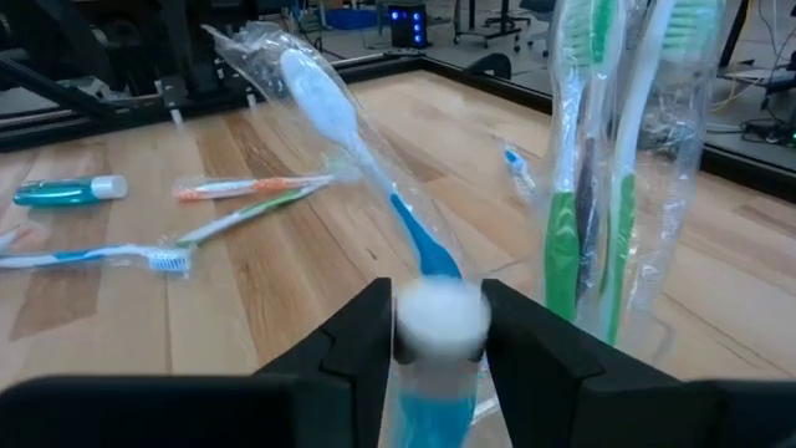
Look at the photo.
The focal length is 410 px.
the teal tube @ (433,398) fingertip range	2.7 centimetres
